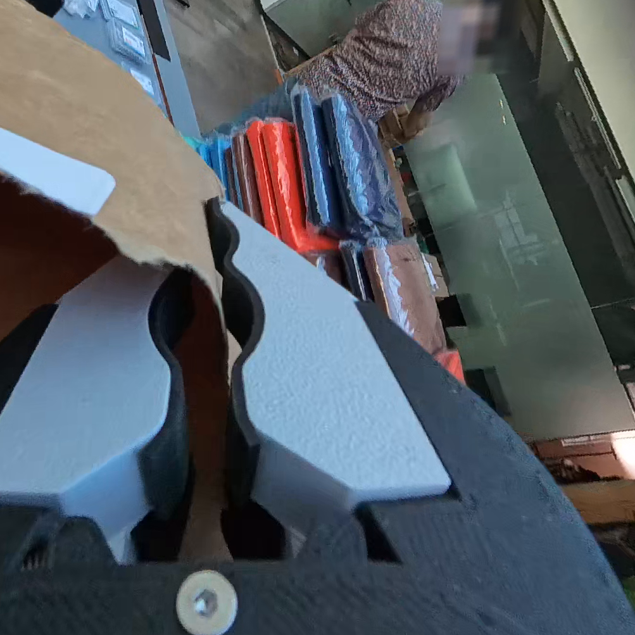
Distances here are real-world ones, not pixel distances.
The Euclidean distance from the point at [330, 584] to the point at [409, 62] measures 2.55 metres.
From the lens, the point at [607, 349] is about 4.71 metres away.
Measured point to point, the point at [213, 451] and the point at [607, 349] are 5.10 metres apart.
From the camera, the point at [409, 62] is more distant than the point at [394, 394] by 2.20 metres.
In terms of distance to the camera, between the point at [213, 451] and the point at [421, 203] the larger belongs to the point at [421, 203].
